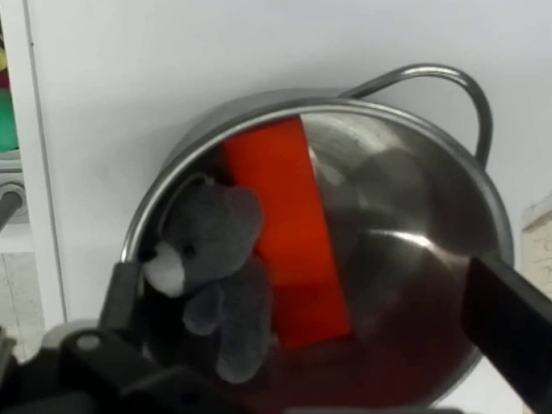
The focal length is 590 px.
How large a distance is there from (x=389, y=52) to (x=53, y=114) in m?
0.124

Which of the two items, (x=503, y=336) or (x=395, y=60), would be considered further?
(x=395, y=60)

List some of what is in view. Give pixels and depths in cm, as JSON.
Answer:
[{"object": "red-orange slab", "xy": [292, 251], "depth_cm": 21.6}]

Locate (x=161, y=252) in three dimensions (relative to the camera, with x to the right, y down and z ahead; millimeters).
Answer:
(-38, 15, 190)

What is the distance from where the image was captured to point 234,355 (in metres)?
0.198

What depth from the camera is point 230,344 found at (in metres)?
0.198

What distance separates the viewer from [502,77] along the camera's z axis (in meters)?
0.226

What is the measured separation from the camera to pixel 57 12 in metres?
0.202

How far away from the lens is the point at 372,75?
0.221 metres

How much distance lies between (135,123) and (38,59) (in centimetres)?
4.1

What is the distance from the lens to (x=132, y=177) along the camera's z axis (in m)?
0.224

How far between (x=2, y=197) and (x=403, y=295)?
1.580 feet

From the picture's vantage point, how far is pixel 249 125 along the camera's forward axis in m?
0.172

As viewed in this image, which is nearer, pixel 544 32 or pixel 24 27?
pixel 24 27

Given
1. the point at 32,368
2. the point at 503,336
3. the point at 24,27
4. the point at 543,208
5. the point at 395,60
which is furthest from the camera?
the point at 543,208

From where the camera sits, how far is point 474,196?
0.185 meters

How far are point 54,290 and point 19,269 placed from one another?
3.238 feet

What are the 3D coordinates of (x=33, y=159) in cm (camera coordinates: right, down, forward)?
(-9.2, -1.8, 21.5)
